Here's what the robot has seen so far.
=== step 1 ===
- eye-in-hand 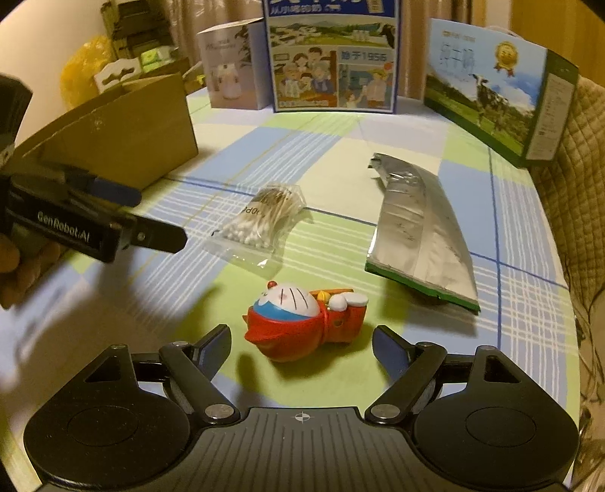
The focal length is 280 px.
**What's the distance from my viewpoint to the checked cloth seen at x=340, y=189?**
29.0 centimeters

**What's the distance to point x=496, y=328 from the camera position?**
16.9 centimeters

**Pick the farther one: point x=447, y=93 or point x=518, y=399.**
point x=447, y=93

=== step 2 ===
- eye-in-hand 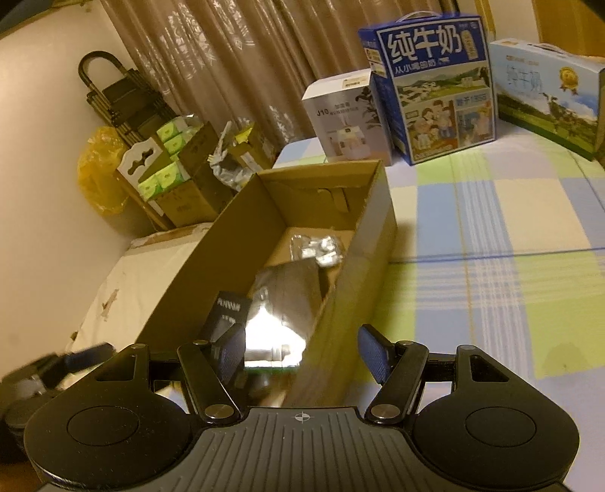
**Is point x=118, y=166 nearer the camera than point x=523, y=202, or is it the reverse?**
point x=523, y=202

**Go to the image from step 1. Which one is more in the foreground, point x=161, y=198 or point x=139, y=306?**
point x=139, y=306

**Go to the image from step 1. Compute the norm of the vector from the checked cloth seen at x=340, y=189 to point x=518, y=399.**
26.4 centimeters

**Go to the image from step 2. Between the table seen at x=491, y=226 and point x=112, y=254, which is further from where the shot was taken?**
point x=112, y=254

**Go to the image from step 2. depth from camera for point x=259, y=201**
45.1 centimeters

